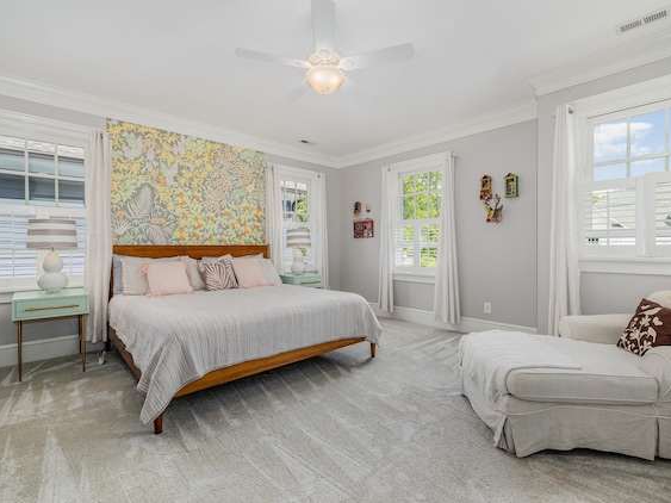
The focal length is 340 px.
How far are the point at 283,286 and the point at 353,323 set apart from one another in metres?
1.15

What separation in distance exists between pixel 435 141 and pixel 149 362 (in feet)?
14.0

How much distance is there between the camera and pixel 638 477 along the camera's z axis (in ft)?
5.29

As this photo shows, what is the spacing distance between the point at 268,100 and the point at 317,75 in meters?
1.42

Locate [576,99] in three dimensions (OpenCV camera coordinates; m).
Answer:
(2.19, -1.38, 3.05)

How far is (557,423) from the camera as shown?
5.89ft

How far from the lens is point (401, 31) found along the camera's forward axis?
8.16 feet

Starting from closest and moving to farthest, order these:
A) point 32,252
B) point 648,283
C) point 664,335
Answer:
point 664,335 < point 648,283 < point 32,252

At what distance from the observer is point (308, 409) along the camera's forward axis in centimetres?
236

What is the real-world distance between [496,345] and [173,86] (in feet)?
12.0

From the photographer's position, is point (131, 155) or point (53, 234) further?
point (131, 155)

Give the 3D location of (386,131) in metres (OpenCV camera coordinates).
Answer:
(0.71, -1.65, 4.68)

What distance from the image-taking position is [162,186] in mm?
4138

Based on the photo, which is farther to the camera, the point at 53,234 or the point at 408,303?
the point at 408,303

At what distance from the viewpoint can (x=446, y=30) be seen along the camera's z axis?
2.48m

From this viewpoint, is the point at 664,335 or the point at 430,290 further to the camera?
the point at 430,290

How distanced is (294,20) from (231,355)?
7.79ft

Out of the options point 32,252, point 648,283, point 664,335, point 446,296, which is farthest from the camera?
point 446,296

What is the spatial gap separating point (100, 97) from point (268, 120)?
1.76 meters

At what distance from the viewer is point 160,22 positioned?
7.90 ft

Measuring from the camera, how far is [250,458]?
182cm

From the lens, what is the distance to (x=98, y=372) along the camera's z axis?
306 centimetres

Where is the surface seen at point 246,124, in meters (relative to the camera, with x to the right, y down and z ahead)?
(-1.15, -1.63, 4.39)
